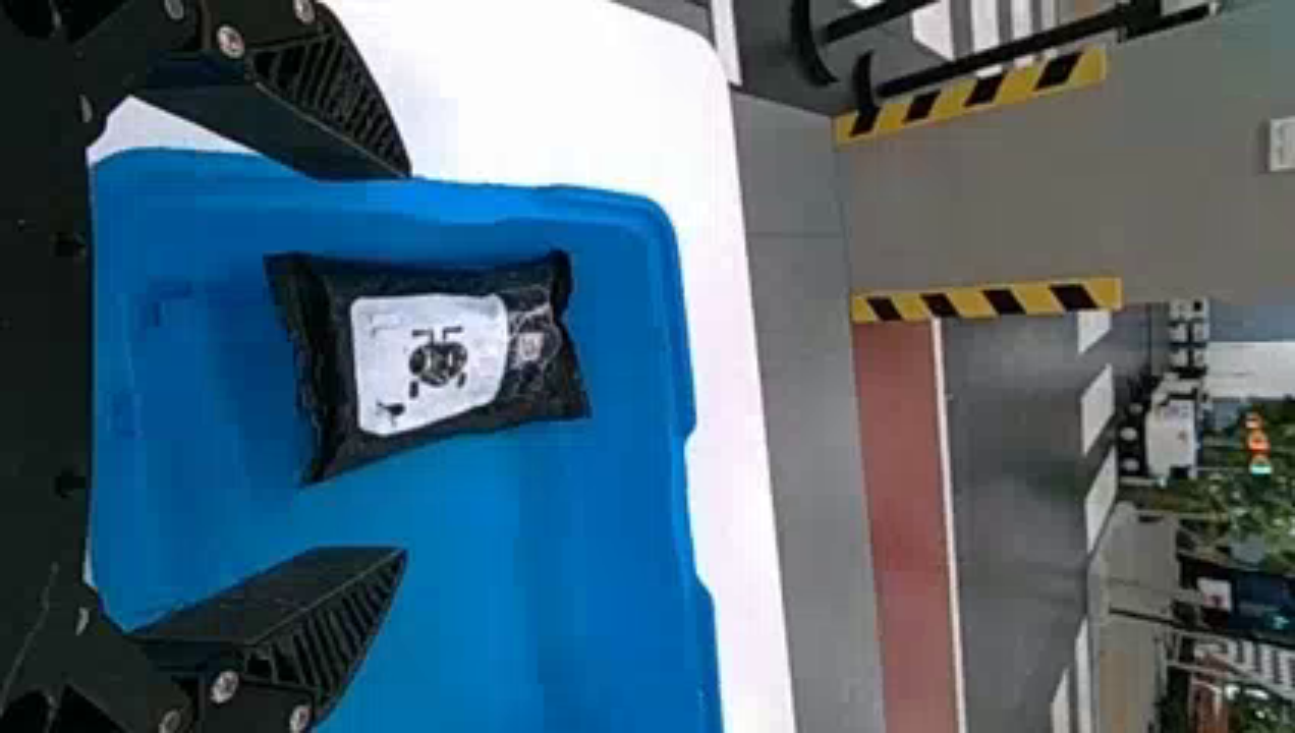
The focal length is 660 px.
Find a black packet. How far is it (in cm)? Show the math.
Position in the image: (435, 346)
Edges: (296, 368), (561, 321)
Size in the image = √((561 - 296)² + (368 - 321)²) = 269 px
Actual size ≈ 11.6 cm
Depth = focal length × actual size / size in the image = 660 × 11.6 / 269 = 28.5 cm
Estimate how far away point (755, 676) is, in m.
0.510
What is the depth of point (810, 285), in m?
2.153
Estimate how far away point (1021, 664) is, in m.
4.067
